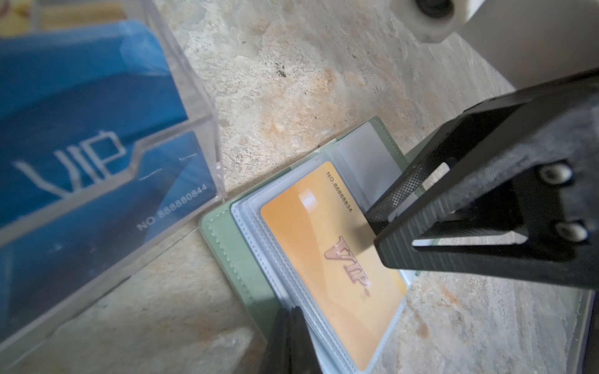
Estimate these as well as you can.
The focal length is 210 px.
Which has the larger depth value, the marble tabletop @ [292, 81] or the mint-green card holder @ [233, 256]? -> The marble tabletop
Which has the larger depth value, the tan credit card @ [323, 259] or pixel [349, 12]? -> Pixel [349, 12]
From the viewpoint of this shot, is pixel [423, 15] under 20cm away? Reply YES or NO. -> YES
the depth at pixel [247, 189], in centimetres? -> 10.1cm
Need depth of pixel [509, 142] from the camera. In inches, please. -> 2.9in
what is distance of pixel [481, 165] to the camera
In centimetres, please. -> 7.7cm
